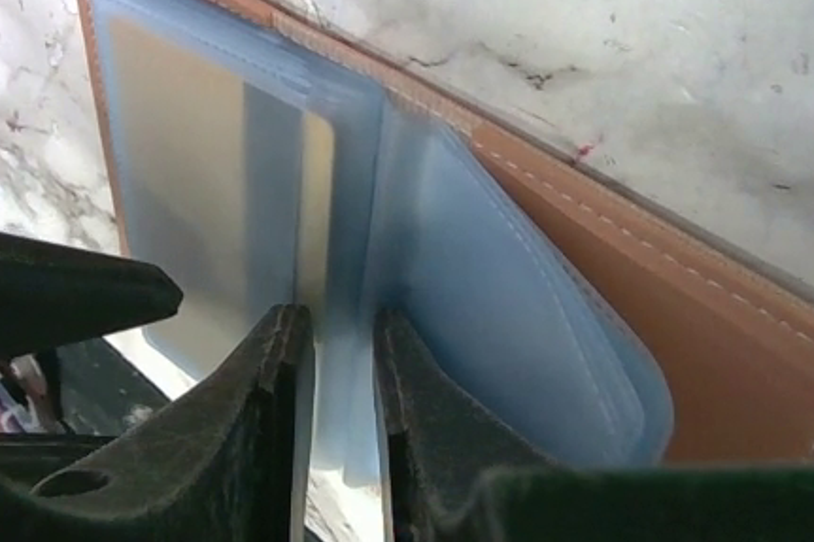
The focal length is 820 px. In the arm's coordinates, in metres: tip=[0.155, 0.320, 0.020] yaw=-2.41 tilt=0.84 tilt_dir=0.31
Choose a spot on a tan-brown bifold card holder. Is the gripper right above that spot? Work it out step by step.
Tan-brown bifold card holder: at (323, 187)
Going straight down, the gripper lands at: (354, 316)
Error right in the image ~ -0.006 m
Error up in the image ~ 0.025 m
Image right, in the arm's axes = (cos(yaw), sin(yaw)) = (cos(-2.41), sin(-2.41)) = (-0.744, -0.668)
Image up, in the arm's axes = (-sin(yaw), cos(yaw)) = (0.668, -0.744)
Move = error right * image right + error up * image up = -0.006 * (-0.744, -0.668) + 0.025 * (0.668, -0.744) = (0.021, -0.015) m
New position = tip + move = (0.155, 0.320) + (0.021, -0.015) = (0.176, 0.305) m
Distance to move = sqrt(0.021**2 + (-0.015)**2) = 0.026 m
Lined up (within 0.02 m)? 0.026 >= 0.02, so no
